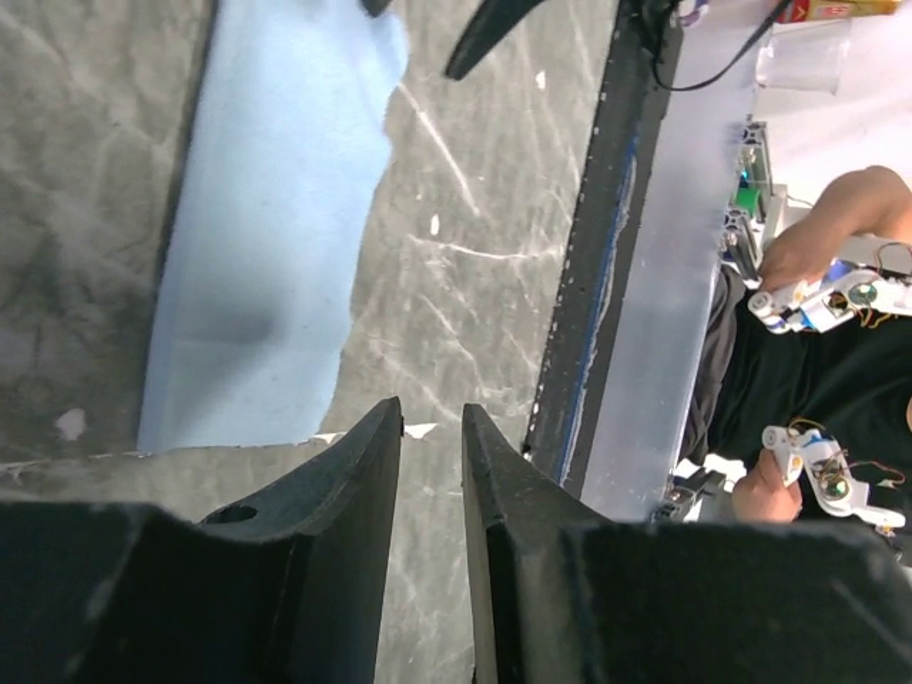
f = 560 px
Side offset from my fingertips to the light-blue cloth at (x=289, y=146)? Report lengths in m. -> 0.042 left
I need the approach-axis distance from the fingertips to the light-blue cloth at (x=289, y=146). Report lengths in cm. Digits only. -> 6.4
